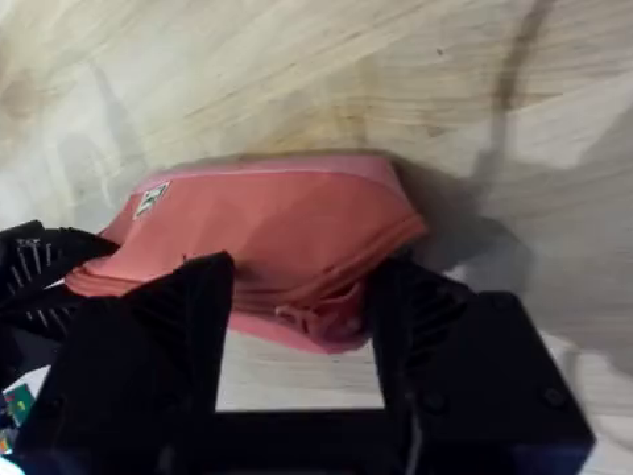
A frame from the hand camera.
Input: Distance of the surface at (607, 199) from camera < 10 cm? (yes/no)
Output: no
Input: Distance of the surface at (348, 161) from camera < 40 cm? (yes/no)
Output: yes
Input: Distance of the surface at (241, 132) from camera < 58 cm? (yes/no)
Output: yes
Input: Distance of the surface at (532, 206) from camera < 40 cm? (yes/no)
Output: yes
Input: Distance of the surface at (182, 147) from camera < 20 cm? (yes/no)
Output: no
Input: Distance of the surface at (272, 370) from camera < 20 cm? (yes/no)
Output: no
